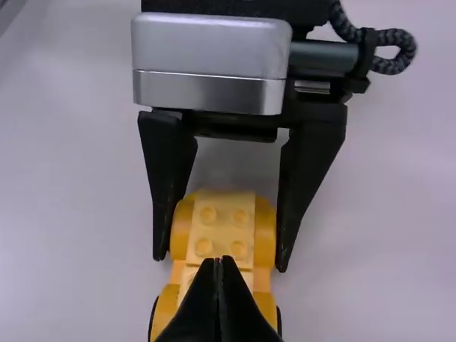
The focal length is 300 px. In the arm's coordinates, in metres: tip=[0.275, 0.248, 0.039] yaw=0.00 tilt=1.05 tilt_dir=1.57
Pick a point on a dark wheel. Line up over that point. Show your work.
Dark wheel: pixel (153, 308)
Going straight down, the gripper lands at: (222, 310)
Offset right in the image ≈ -0.033 m
Offset up in the image ≈ -0.002 m
Image right, in the arm's axes = (cos(yaw), sin(yaw)) = (cos(0.00), sin(0.00)) = (1.000, 0.000)
Image up, in the arm's axes = (-sin(yaw), cos(yaw)) = (0.000, 1.000)
Move = offset right × image right + offset up × image up = -0.033 × (1.000, 0.000) + (-0.002) × (0.000, 1.000) = (-0.033, -0.002) m
New position = tip + move = (0.275, 0.248) + (-0.033, -0.002) = (0.242, 0.246) m
Length of the move = √((-0.033)² + (-0.002)²) = 0.033 m
Lined up already (within 0.02 m)? 0.033 ≥ 0.02, so no
